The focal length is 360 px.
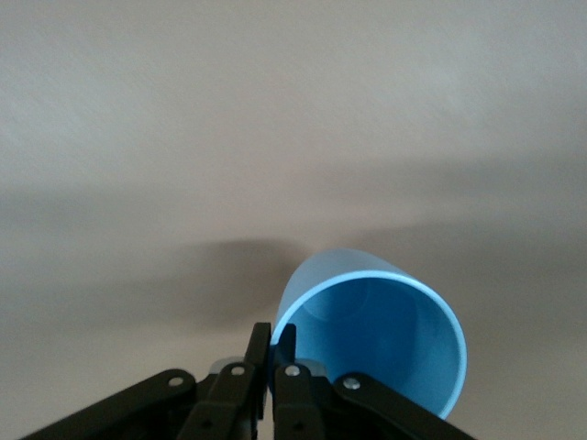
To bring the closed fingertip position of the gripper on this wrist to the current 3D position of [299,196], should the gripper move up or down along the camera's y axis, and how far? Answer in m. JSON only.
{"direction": "up", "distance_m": 0.084}

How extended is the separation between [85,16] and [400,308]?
27.9 centimetres

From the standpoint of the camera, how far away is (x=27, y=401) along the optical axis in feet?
0.989

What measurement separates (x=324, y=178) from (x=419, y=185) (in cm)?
7.9

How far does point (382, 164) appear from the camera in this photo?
0.282 m

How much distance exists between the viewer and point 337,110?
27.0 centimetres

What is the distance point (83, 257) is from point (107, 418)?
0.220 metres

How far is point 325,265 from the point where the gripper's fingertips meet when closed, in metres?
0.049

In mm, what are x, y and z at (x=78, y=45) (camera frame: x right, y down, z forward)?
(-150, -123, 243)

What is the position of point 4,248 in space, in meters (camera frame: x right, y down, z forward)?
(-0.224, 0.019, 0.270)

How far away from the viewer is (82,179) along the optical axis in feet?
0.864

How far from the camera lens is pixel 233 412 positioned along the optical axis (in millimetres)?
90

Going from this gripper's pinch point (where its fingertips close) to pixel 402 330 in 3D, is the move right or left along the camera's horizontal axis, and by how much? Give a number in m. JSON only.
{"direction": "right", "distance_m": 0.068}

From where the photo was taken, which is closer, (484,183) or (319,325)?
(319,325)

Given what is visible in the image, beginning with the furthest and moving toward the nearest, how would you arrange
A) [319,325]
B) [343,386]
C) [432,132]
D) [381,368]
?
1. [432,132]
2. [319,325]
3. [381,368]
4. [343,386]

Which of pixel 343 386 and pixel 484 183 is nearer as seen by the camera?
pixel 343 386

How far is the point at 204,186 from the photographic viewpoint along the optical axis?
0.897 ft

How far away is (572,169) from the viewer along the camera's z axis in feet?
0.973

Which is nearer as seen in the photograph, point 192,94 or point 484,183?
point 192,94

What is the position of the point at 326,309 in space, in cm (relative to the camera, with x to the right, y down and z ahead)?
(2.1, 5.9, 24.6)

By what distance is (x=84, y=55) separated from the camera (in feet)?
0.803

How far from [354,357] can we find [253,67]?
208 mm

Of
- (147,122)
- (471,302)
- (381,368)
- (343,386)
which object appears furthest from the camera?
(471,302)

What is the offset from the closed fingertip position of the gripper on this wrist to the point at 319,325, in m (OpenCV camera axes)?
(0.026, 0.006, 0.073)

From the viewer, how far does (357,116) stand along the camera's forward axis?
0.272m

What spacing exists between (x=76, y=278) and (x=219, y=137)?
0.160m
